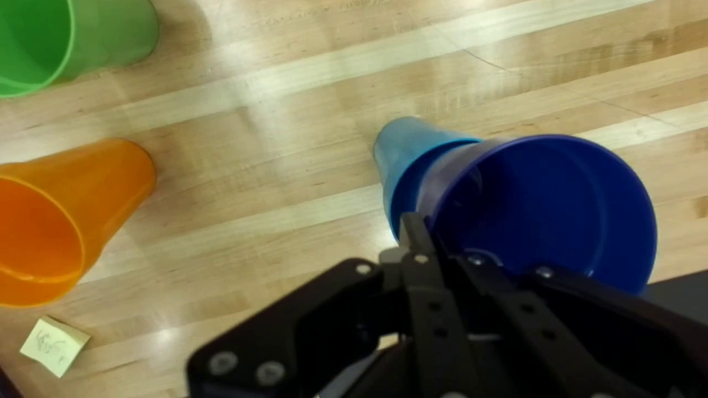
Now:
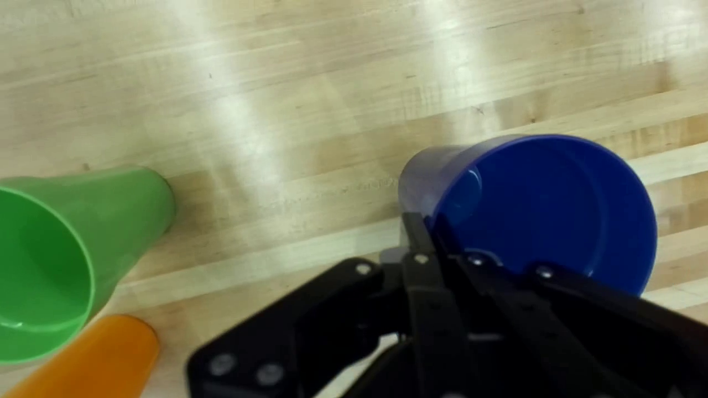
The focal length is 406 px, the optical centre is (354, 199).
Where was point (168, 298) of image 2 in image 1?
[158, 124]
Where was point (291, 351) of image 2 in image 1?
on the gripper
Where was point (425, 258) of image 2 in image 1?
on the gripper
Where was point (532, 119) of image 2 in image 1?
out of view
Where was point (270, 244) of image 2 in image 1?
[252, 67]
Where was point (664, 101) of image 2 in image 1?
out of view
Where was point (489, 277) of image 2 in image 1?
on the gripper
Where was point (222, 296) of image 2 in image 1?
[209, 122]
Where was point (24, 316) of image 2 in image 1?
[13, 77]
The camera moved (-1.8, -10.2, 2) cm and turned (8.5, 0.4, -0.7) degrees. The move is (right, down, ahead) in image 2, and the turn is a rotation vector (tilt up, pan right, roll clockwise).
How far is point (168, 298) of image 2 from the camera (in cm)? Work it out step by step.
Same point in image 1: (158, 124)
Lens distortion: small
Without the rotation = (158, 124) rotated by (-8.5, -0.4, 0.7) degrees = (158, 183)
Disparity in y = 183 − 298 = -115 px
Pixels from centre = 183 − 199 = -16 px
Depth = (focal length × move down − pixels from centre × move ahead) ÷ disparity = (406 × (-10.2) − (-16) × 2) ÷ (-115) = (-4141.2 − (-32)) ÷ (-115) = -4109.2 ÷ (-115) = 35.7 cm
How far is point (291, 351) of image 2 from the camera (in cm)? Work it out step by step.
Same point in image 1: it moves with the camera, so can't triangulate
Estimated depth ≈ 8.8 cm
